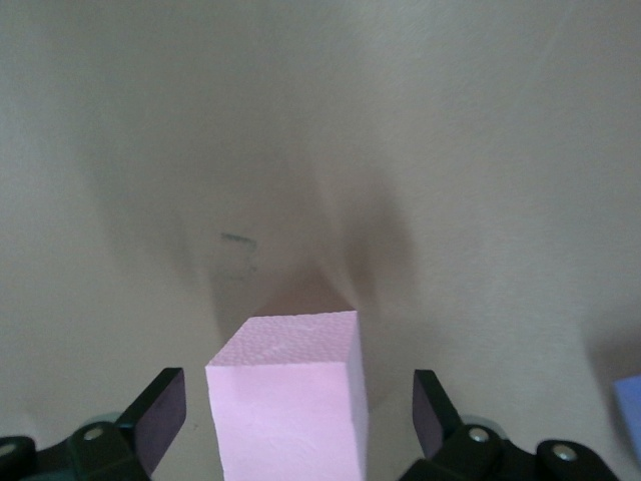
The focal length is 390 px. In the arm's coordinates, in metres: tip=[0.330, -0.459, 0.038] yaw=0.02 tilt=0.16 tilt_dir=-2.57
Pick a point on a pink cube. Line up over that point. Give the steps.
Pink cube: at (290, 401)
Going straight down, the gripper lands at: (299, 391)
Gap right in the image: about 0.000 m
Gap up in the image: about 0.006 m (measured parallel to the ground, though from here the point appears below the landing spot)
Image right, in the arm's axes = (cos(yaw), sin(yaw)) = (cos(0.02), sin(0.02)) = (1.000, 0.020)
Image up, in the arm's axes = (-sin(yaw), cos(yaw)) = (-0.020, 1.000)
Move = gap right * image right + gap up * image up = 0.000 * (1.000, 0.020) + 0.006 * (-0.020, 1.000) = (0.000, 0.006) m
Target = tip + move = (0.330, -0.459) + (0.000, 0.006) = (0.330, -0.453) m
Length of the move = sqrt(0.000^2 + 0.006^2) = 0.006 m
Already lined up (within 0.02 m)? 0.006 < 0.02, so yes
